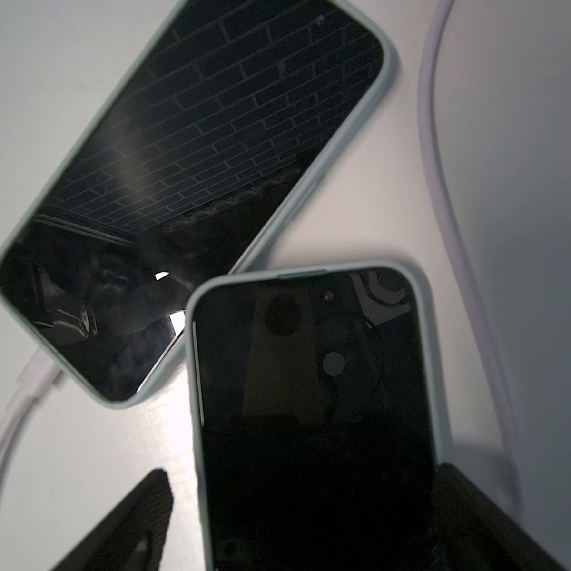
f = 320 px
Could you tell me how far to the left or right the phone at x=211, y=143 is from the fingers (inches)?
Probably 1.1 inches left.

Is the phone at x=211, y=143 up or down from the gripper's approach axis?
Move up.

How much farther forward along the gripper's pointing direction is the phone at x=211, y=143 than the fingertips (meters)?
I'd say 0.058 meters.

